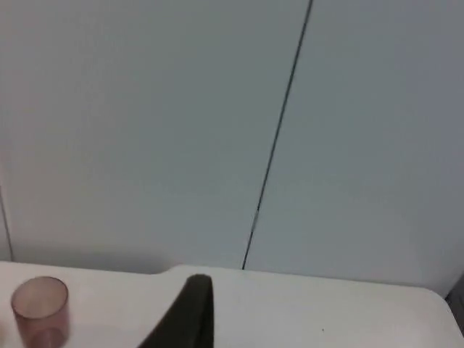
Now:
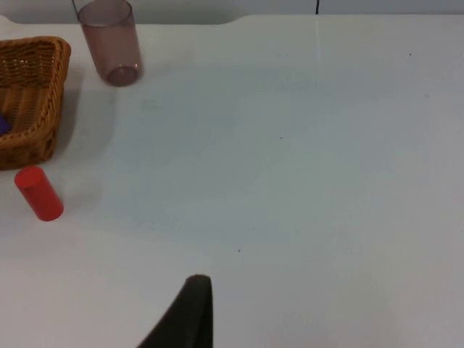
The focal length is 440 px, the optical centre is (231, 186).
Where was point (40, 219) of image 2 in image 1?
out of view
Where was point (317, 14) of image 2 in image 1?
[243, 269]
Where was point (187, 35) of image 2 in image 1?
[121, 285]
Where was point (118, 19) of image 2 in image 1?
[55, 296]
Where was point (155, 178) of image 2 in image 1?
out of view
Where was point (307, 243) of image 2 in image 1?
out of view
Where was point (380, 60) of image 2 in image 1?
[296, 338]
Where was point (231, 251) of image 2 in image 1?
out of view
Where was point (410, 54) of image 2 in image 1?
[322, 332]
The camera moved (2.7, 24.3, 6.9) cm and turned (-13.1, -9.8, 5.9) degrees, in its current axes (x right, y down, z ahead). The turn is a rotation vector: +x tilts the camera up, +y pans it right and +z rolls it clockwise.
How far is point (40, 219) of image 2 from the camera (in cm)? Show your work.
In image 1: out of view, so can't triangulate
Depth ~ 46.1 cm
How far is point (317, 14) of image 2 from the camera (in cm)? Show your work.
In image 1: (243, 269)
Lens distortion: small
Corrected for the turn = (243, 269) rotated by (13.1, 9.8, -5.9) degrees = (322, 162)
Shift in y = 162 - 14 = 148 px
Pixels from centre = 162 - 186 = -24 px
Depth = (focal length * move down - pixels from centre * move ahead) / shift = (440 * 24.3 - (-24) * 6.9) / 148 = (10692 - (-165.6)) / 148 = 10857.6 / 148 = 73.4 cm
